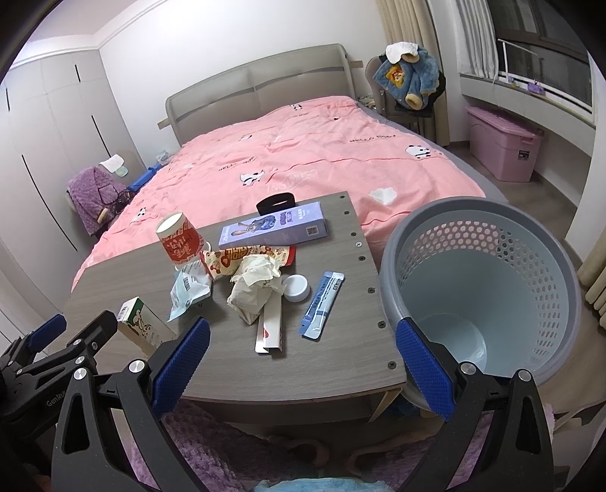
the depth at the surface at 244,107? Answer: 187.3 centimeters from the camera.
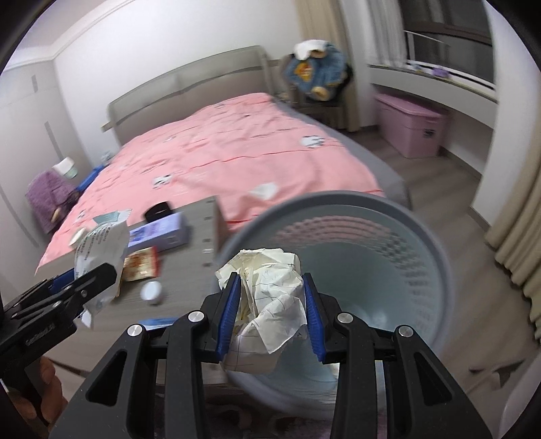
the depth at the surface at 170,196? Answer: 56.4 centimeters from the camera.
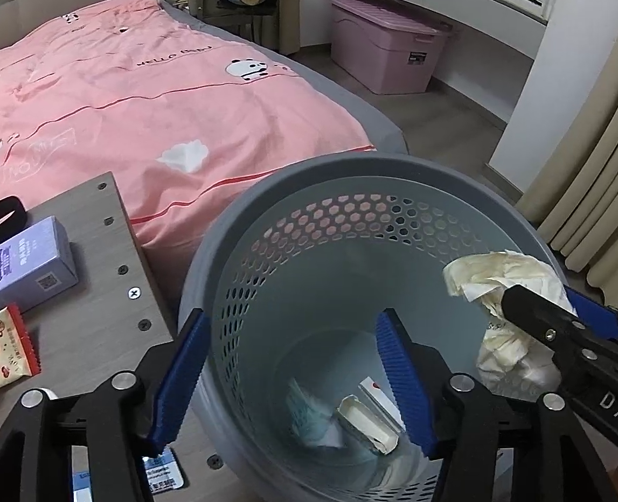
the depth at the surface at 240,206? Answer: 20.7 centimeters from the camera.
